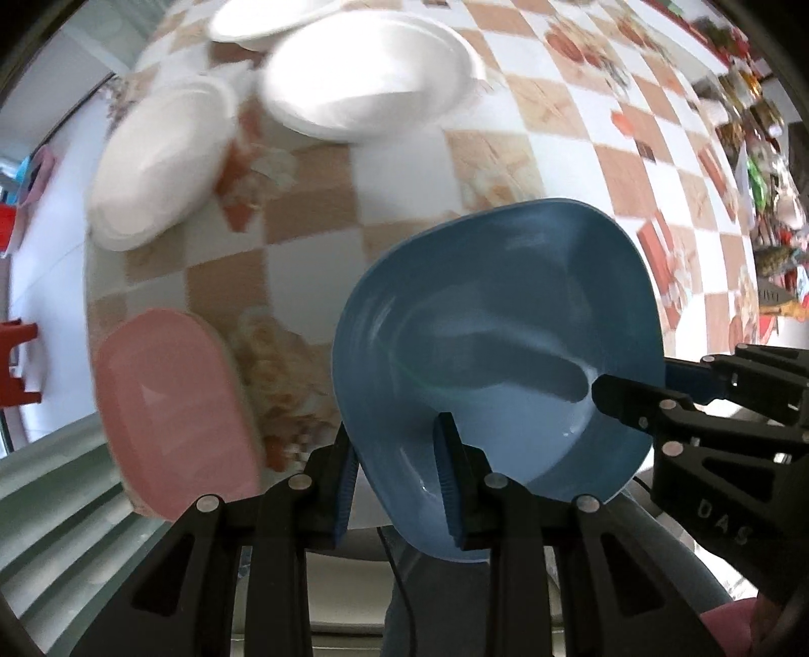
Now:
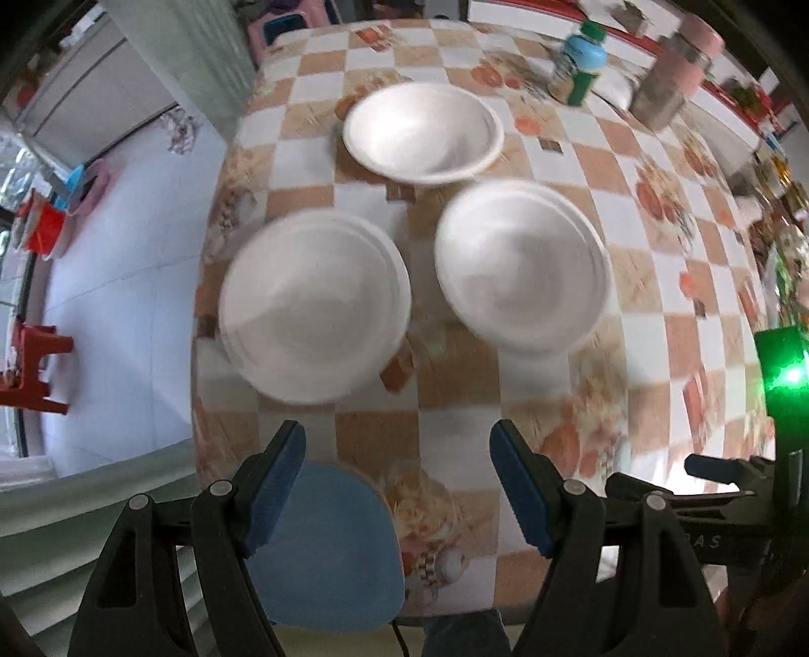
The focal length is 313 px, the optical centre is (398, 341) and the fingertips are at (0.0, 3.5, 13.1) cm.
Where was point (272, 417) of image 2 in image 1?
[133, 288]
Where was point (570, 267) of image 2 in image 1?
[434, 71]
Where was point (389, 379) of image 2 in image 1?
[234, 218]
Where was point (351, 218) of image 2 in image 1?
[197, 79]
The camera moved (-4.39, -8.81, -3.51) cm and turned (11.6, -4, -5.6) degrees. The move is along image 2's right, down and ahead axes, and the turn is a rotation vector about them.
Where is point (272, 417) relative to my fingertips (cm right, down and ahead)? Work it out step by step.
Match in image 1: (133, 288)
Lens distortion: too large to triangulate
Depth by eye ~ 23.0 cm
Right of the camera ~ -10.1 cm
Down from the camera ~ 6.1 cm
Offset = (right, down, depth) - fingertips = (-10.1, 6.1, 23.0) - (0.0, 3.5, 13.1) = (-10.1, 2.6, 9.9) cm
Between the fingers? no
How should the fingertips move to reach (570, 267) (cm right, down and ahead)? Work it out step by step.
Match in image 1: (434, 71)
Lens distortion: too large to triangulate
Depth by eye ~ 22.1 cm
Right of the camera ~ 14.0 cm
Down from the camera ~ -6.0 cm
Offset = (right, down, depth) - fingertips = (14.0, -6.0, 22.1) - (0.0, 3.5, 13.1) = (14.0, -9.5, 9.0) cm
Between the fingers? no
